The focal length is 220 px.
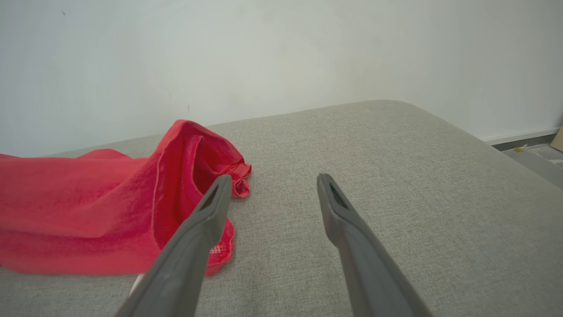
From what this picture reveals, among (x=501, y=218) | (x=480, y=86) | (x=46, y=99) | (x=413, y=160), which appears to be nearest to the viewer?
(x=501, y=218)

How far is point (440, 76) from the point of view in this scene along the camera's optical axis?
0.583m

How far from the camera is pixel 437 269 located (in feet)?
0.515

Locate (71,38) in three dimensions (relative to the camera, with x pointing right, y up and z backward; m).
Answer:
(-0.465, 0.300, -0.446)

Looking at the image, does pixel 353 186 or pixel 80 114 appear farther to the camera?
pixel 80 114

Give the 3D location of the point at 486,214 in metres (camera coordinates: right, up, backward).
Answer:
(0.186, -0.036, -0.190)

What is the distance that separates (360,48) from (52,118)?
0.802 metres

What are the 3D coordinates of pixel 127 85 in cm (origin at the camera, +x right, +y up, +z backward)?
(-37.5, 21.8, -51.2)

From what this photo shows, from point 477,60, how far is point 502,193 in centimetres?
58.1

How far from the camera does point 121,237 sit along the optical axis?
0.182m

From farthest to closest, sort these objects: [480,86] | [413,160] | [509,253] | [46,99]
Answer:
[480,86]
[46,99]
[413,160]
[509,253]

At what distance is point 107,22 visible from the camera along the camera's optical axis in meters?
0.440

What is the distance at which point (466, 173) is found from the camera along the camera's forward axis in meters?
0.235

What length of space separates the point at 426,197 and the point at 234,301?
197mm

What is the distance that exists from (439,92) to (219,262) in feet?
2.393

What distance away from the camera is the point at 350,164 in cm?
26.0

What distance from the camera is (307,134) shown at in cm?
33.2

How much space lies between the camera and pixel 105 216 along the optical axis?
0.591 ft

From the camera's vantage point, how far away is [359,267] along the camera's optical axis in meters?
0.068

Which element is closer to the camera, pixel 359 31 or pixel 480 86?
pixel 359 31

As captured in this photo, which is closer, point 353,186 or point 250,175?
point 353,186

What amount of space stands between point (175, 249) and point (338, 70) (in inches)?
23.19

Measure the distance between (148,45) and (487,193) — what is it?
0.649 m
